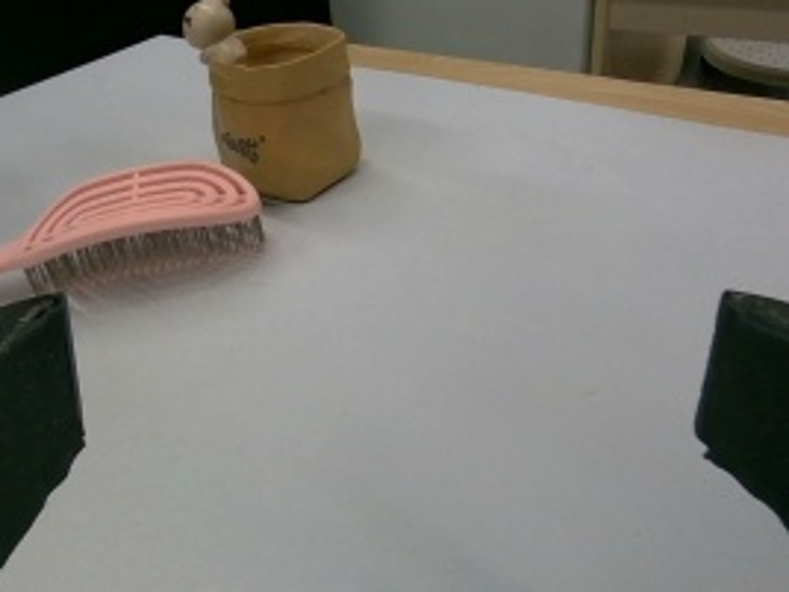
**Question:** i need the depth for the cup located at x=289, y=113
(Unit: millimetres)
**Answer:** 321 mm

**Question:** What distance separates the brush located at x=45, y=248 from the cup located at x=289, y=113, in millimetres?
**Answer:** 133 mm

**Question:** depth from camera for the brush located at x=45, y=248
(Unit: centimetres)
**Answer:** 29.1 cm

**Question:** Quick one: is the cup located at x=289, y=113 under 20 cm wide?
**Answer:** yep

